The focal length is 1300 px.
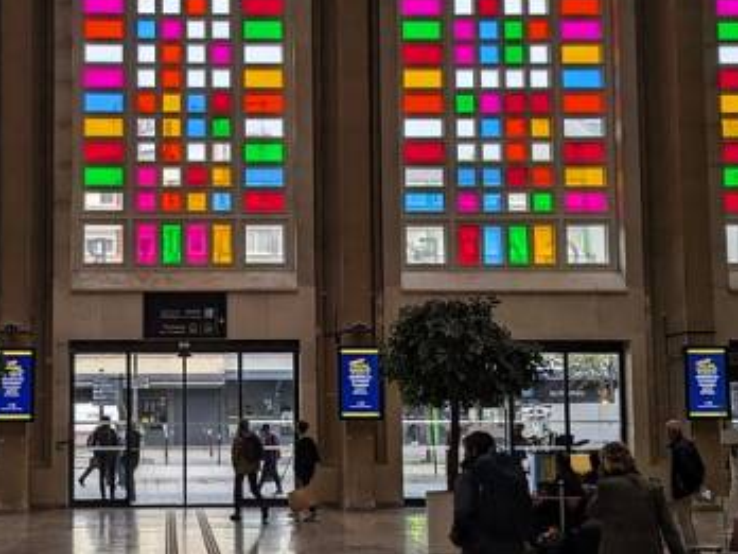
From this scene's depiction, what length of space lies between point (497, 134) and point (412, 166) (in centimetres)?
184

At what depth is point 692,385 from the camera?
24813 mm

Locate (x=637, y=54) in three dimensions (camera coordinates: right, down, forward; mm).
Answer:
(5250, -4414, 26581)

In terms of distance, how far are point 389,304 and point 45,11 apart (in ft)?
29.0

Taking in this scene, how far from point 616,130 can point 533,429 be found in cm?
614

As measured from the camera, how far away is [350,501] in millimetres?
24045

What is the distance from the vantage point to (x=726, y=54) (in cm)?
2718

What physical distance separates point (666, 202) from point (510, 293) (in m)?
3.52

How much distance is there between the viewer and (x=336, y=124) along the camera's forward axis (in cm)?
2510

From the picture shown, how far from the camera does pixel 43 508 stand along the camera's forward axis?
23768 mm

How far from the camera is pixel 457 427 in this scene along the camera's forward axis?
1692cm

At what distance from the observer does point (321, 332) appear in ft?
82.6

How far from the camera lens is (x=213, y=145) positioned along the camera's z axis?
2538cm

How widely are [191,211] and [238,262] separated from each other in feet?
4.44

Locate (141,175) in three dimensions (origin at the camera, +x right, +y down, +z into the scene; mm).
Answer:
(-4468, -1998, 25110)

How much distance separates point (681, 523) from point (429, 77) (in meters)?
12.4

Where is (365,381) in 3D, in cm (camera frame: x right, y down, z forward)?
(-8, 189, 2380)

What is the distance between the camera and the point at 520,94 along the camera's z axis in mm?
26405
